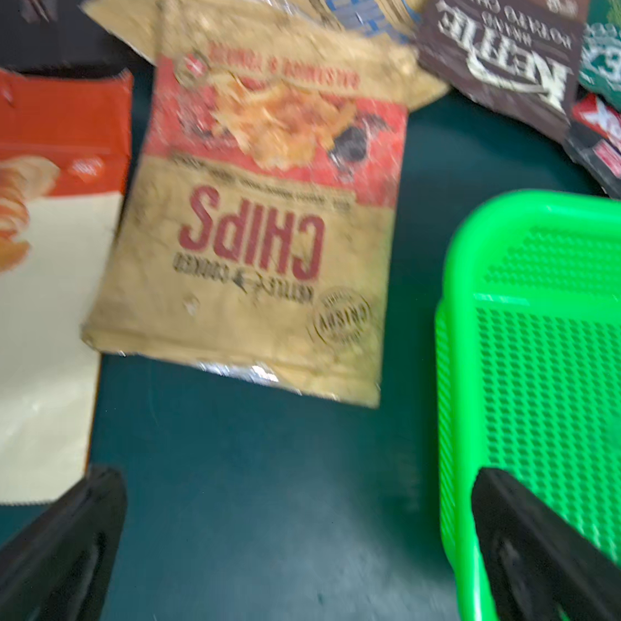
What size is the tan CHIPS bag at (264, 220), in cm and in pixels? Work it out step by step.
Actual size ≈ 27.1 cm
Endpoints: (229, 374), (311, 21)
Size in pixels = √((311 - 229)² + (374 - 21)²) = 362 px
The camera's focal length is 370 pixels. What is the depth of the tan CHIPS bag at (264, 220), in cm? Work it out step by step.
Depth = focal length × actual size / size in pixels = 370 × 27.1 / 362 = 27.7 cm
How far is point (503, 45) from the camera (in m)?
0.339
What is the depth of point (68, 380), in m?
0.248
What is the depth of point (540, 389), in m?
0.278
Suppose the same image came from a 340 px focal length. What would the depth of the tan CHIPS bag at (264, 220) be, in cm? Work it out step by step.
Depth = focal length × actual size / size in pixels = 340 × 27.1 / 362 = 25.5 cm
